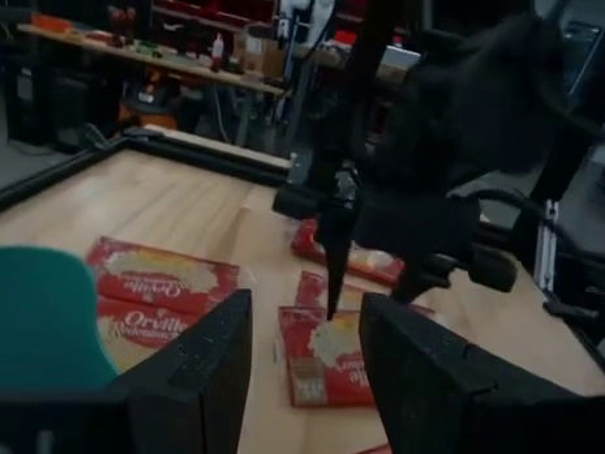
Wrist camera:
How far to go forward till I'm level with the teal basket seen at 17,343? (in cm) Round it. It's 11 centimetres.
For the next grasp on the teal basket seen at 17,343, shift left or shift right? I'd say left.
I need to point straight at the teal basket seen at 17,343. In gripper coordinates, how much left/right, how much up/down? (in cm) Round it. The gripper should go 16 centimetres left and 9 centimetres down.
